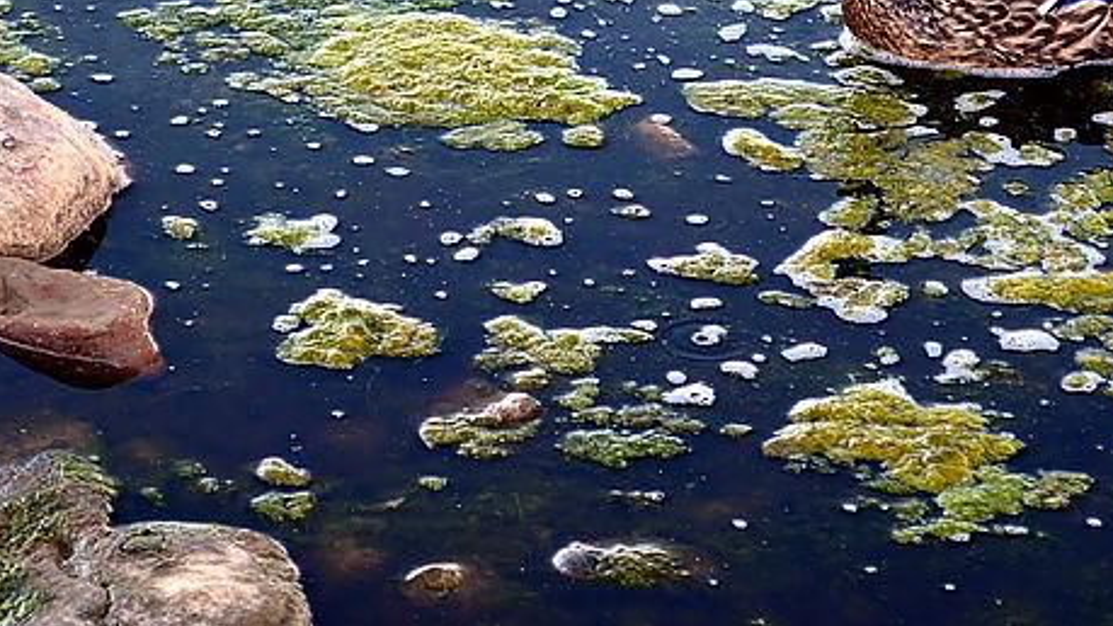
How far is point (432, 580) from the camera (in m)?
4.602
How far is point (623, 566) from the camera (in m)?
4.664
